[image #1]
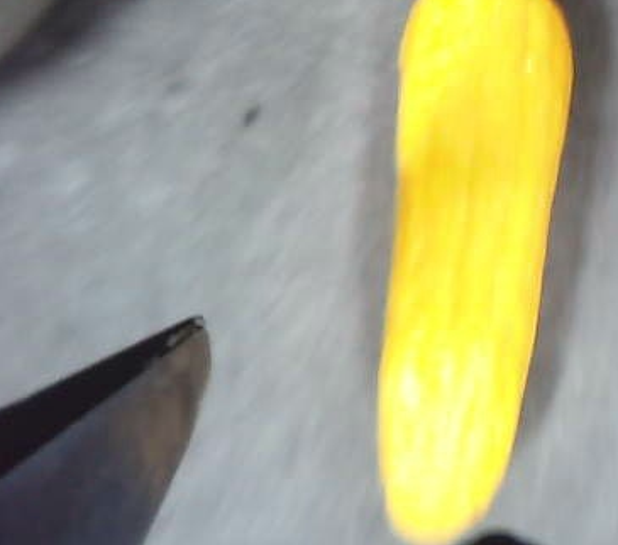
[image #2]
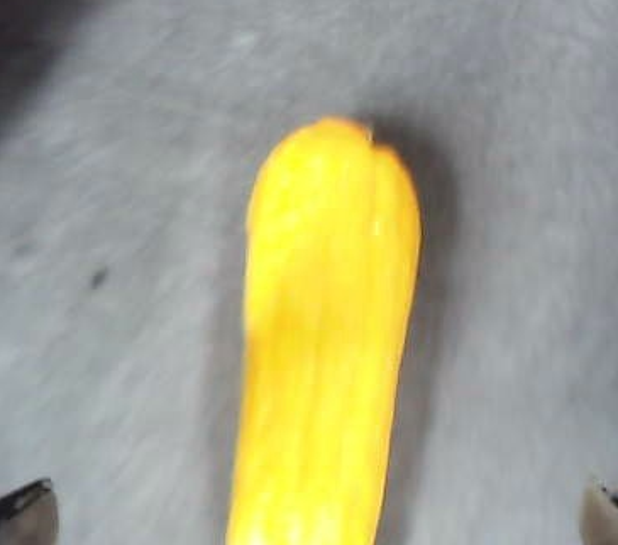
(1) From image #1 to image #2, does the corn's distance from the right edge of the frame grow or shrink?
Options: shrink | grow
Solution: grow
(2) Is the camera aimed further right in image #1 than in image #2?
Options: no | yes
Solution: no
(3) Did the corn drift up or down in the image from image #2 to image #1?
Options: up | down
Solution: up
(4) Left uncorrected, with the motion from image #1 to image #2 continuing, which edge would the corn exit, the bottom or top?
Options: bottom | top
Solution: bottom
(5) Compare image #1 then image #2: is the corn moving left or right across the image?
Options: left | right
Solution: left
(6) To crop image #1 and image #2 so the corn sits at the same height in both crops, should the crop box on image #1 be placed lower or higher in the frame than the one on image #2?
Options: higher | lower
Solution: higher
